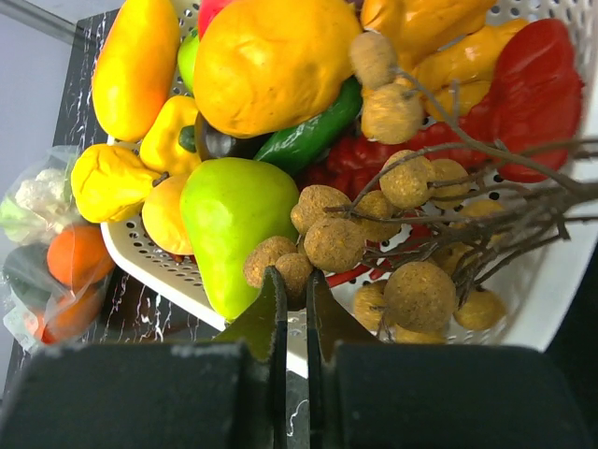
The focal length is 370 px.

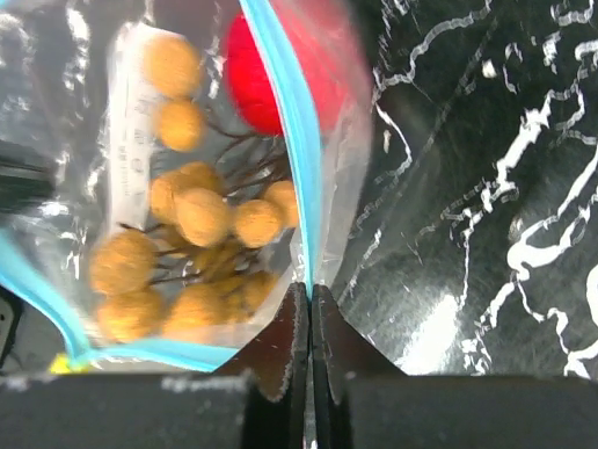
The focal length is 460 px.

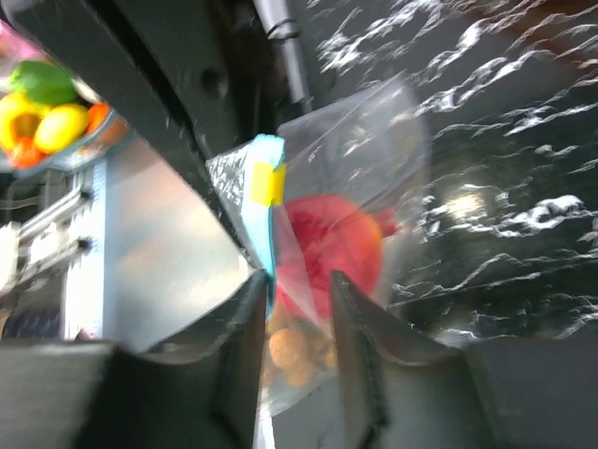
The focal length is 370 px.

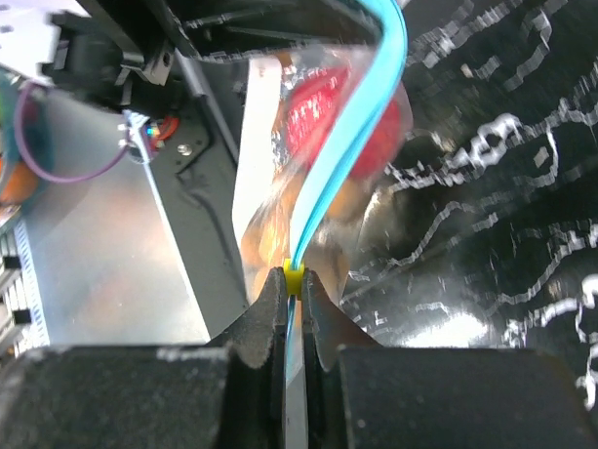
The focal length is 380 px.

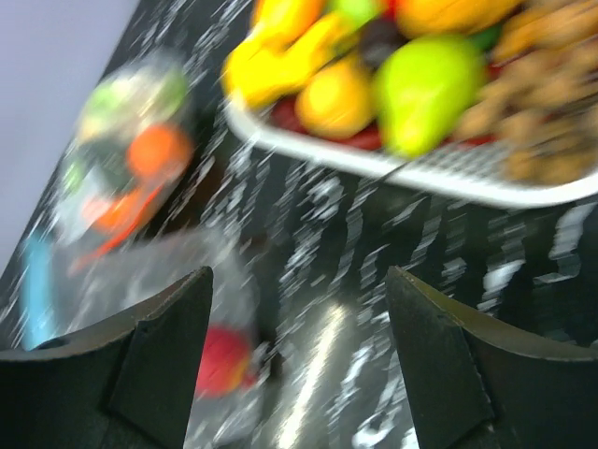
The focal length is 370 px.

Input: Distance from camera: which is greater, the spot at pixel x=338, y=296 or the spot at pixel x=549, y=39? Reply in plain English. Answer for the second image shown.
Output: The spot at pixel x=338, y=296 sits farther back.
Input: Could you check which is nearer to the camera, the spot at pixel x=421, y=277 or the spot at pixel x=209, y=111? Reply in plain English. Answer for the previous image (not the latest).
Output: Should be the spot at pixel x=421, y=277.
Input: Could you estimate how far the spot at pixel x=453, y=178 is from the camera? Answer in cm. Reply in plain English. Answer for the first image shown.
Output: That's 14.6 cm.
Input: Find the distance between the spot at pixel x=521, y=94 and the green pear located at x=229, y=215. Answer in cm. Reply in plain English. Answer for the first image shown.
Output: Just about 14.2 cm.
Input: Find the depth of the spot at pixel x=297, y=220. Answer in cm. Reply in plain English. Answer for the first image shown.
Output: It's 15.8 cm away.
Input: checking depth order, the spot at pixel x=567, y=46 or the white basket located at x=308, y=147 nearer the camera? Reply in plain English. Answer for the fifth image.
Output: The spot at pixel x=567, y=46 is in front.
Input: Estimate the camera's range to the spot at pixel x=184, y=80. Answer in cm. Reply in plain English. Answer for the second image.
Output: It's roughly 19.7 cm from the lens.
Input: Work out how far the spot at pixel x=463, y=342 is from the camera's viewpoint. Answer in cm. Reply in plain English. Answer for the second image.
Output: 25.2 cm or so.
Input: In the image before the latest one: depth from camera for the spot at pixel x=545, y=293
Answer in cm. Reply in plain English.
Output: 26.8 cm from the camera.
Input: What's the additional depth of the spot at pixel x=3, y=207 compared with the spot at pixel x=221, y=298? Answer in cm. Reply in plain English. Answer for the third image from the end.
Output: Just about 176.3 cm.
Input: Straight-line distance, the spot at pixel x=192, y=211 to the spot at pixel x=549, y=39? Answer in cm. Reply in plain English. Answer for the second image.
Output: I get 19.6 cm.
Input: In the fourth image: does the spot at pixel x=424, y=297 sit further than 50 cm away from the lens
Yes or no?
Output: no
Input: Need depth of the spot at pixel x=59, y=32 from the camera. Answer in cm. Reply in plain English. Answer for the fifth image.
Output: Depth: 63.0 cm.
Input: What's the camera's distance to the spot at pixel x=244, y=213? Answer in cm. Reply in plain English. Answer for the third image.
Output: Depth: 13.9 cm.
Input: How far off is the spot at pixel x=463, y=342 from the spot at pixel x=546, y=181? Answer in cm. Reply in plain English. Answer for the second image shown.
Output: About 9.8 cm apart.
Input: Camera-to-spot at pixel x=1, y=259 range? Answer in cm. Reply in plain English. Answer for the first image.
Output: 43.2 cm or so.
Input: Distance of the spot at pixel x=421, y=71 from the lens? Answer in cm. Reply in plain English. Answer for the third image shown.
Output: Looks like 42.8 cm.
